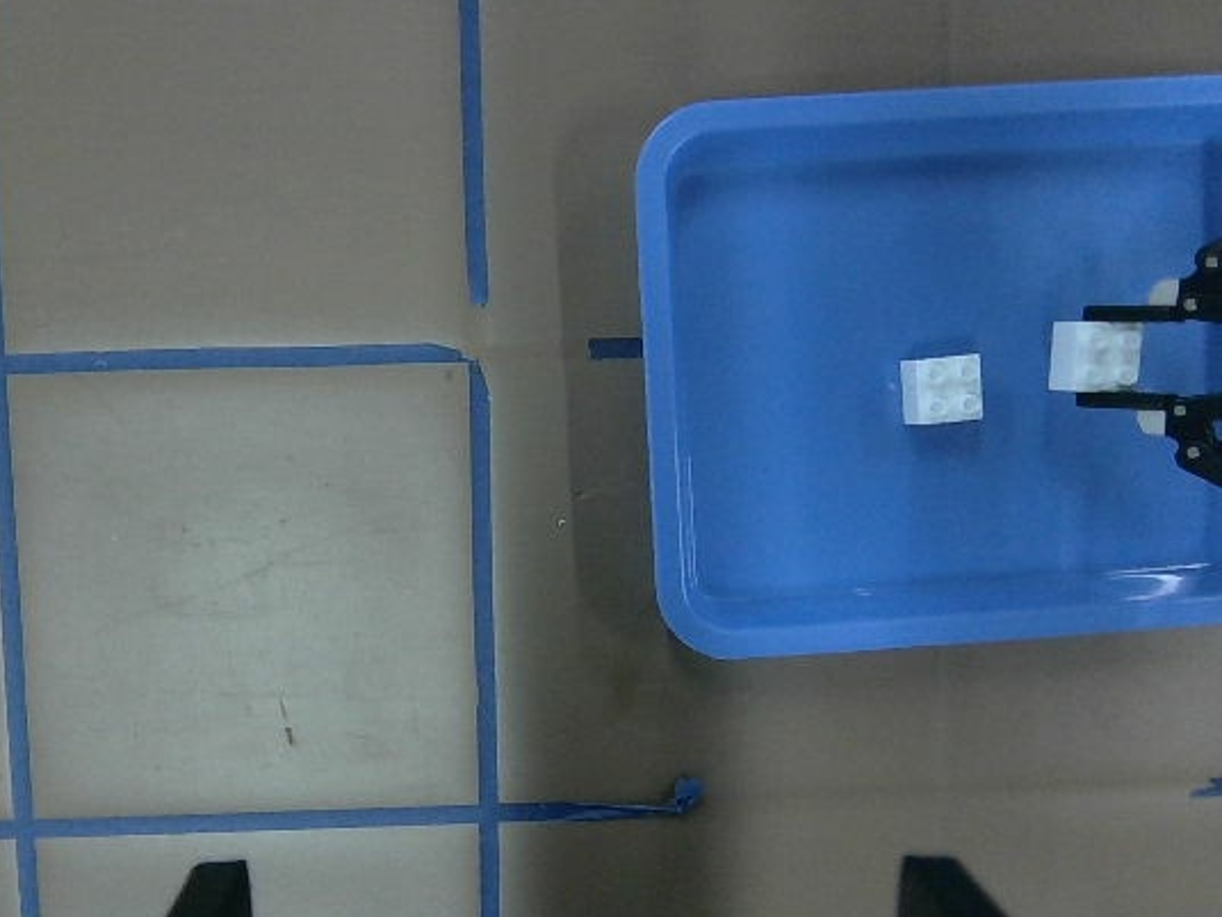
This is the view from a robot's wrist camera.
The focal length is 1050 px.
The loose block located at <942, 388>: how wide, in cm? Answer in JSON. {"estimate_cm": 3.8}
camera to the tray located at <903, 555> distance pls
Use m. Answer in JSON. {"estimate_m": 0.544}
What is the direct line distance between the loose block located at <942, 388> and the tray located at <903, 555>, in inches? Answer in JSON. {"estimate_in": 3.5}
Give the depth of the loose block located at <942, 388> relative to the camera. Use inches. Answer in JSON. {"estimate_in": 20.3}
